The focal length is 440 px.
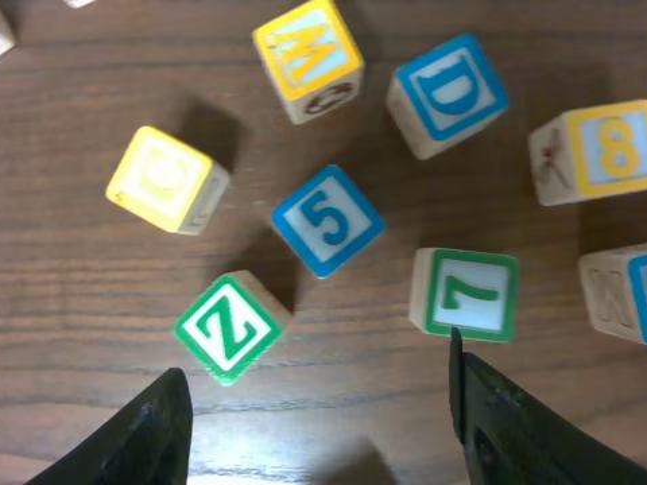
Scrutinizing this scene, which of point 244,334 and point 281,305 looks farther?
point 281,305

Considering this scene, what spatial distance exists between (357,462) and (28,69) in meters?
0.222

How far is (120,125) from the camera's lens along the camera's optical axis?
186 mm

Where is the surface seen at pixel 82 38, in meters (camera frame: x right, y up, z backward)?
(-0.106, 0.090, -0.188)

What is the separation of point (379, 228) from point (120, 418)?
10.3 cm

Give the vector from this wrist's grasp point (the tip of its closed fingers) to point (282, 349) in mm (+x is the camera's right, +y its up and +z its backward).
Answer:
(-14, -10, -88)

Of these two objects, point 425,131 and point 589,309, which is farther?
point 589,309

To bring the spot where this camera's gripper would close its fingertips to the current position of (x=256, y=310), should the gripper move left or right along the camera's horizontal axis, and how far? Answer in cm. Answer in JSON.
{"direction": "left", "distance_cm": 2.0}

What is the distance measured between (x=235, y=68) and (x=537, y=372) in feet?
0.588

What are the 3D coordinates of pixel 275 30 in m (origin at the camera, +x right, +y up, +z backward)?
(-0.017, 0.076, -0.154)

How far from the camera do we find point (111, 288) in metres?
0.185

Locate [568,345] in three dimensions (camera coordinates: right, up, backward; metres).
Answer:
(0.100, -0.042, -0.181)

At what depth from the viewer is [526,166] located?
7.20 inches

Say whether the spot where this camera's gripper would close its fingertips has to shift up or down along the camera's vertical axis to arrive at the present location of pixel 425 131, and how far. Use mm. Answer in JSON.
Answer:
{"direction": "up", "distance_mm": 73}

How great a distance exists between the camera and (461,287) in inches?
5.94

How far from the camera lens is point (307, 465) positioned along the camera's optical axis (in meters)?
0.181

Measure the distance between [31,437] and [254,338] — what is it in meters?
0.118

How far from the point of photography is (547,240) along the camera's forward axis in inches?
7.16

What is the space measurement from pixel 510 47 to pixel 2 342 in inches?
9.94

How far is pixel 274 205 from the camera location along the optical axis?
184 millimetres

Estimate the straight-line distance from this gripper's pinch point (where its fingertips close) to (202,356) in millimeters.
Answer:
70

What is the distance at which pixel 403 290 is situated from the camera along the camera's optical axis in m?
0.182

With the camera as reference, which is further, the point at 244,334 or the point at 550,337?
the point at 550,337

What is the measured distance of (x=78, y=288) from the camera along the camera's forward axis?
0.185 metres

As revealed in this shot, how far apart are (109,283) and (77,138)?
2.58 inches
